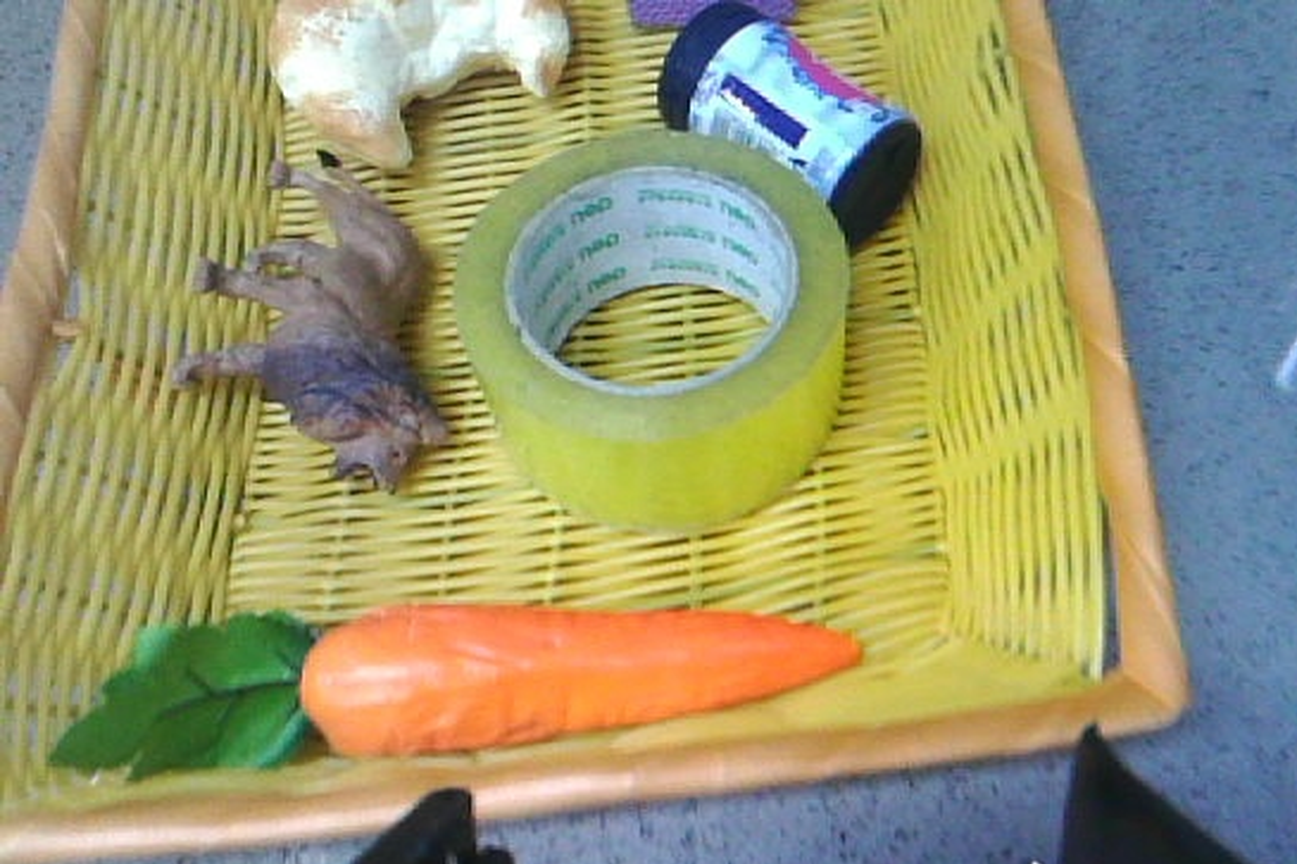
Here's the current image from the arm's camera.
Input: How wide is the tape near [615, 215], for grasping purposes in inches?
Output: 4 inches.
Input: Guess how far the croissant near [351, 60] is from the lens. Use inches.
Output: 15 inches.
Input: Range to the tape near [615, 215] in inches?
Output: 14 inches.
